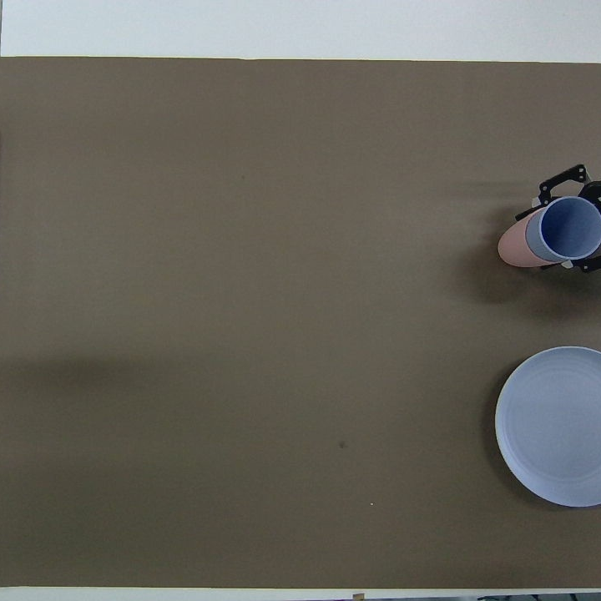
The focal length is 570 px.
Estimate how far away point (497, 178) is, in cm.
88.1
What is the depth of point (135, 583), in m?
0.813
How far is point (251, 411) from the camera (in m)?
0.842
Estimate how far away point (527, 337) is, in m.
0.851
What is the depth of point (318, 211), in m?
0.875
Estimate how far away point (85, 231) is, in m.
0.876
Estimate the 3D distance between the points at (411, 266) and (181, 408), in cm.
40.6
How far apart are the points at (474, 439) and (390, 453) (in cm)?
12.6
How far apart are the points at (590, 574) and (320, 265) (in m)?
0.585
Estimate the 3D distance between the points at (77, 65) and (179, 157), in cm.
21.7
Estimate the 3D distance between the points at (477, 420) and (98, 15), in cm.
85.7
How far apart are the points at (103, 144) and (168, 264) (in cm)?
21.4
